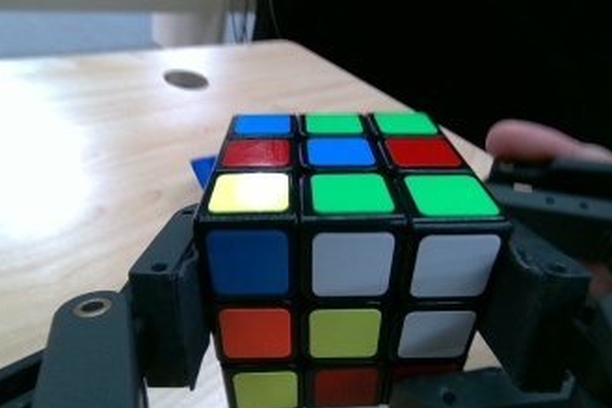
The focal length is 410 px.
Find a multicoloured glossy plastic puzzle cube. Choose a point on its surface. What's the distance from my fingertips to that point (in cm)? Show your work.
Where the fingertips would meet: pixel (331, 230), depth ≈ 11.2 cm
Multicoloured glossy plastic puzzle cube: pixel (352, 226), depth ≈ 7.1 cm
Forward = object depth - fingertip depth = 7.1 - 11.2 = -4.1 cm
Right of the fingertips ≈ 0.0 cm
Down from the fingertips ≈ -0.1 cm
Distance = √(forward² + right² + down²) = √((-4.1)² + 0.0² + (-0.1)²) = 4.1 cm
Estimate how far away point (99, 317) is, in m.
0.066
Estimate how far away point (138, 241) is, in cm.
25.9
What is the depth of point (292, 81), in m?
0.522
